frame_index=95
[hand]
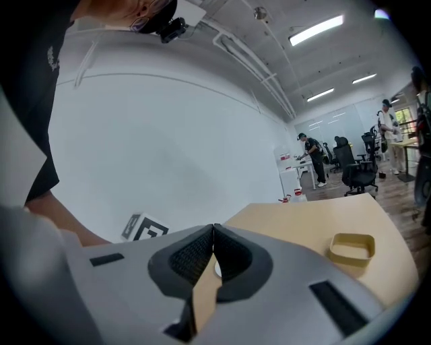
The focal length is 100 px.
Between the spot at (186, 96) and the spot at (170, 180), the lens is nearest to the spot at (170, 180).
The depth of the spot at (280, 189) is 157.0 centimetres.
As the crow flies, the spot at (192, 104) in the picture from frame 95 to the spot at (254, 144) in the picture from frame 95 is 90.8 centimetres.
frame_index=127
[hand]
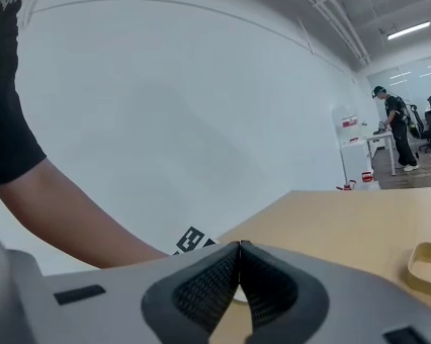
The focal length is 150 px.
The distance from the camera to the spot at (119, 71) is 51.6 centimetres.
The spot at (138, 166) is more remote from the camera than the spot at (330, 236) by 16.7 centimetres.
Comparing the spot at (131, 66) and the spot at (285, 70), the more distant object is the spot at (285, 70).
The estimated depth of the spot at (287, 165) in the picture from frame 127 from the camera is 91.6 centimetres.
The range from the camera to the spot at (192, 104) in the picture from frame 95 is 77.1 centimetres.
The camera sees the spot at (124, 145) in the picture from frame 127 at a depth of 52.8 centimetres.
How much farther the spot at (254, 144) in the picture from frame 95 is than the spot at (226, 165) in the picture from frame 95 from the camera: 41.6 centimetres.
